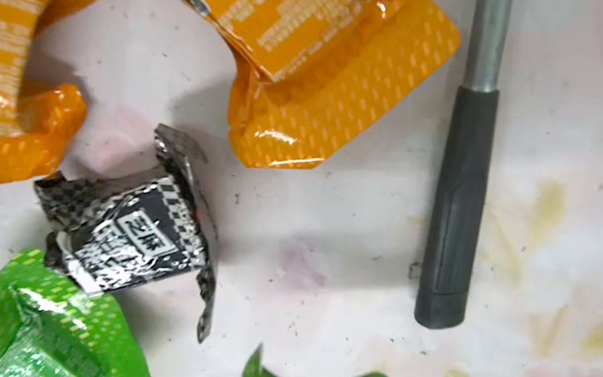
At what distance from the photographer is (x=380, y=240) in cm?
16.3

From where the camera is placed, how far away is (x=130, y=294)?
0.175m

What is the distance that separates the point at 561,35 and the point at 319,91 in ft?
0.253

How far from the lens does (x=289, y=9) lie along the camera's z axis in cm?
12.2

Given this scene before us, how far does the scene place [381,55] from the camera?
0.125 m

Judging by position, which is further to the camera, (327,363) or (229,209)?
(327,363)

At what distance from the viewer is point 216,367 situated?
0.185 metres

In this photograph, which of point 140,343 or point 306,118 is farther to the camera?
point 140,343

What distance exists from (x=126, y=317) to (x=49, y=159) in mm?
67

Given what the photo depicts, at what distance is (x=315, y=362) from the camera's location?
182 millimetres

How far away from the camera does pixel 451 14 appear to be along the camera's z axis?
0.446ft

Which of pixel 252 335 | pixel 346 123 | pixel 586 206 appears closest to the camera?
pixel 346 123

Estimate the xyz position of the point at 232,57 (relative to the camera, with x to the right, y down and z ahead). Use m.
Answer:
(-0.022, -0.039, 0.144)

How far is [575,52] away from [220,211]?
4.95 inches

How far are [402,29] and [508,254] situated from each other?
0.088 m

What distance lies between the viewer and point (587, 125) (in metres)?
0.145

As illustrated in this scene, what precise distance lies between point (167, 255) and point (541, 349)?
0.146 m

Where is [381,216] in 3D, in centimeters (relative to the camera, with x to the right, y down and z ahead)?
(2.8, 0.9, 15.9)

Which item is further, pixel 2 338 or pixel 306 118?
pixel 2 338

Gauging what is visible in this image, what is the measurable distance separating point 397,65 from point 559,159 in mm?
69

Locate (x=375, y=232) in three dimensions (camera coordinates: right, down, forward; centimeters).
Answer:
(2.7, 1.5, 16.2)

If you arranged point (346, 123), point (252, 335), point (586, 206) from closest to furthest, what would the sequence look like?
point (346, 123)
point (586, 206)
point (252, 335)

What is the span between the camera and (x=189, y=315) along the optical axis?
177mm
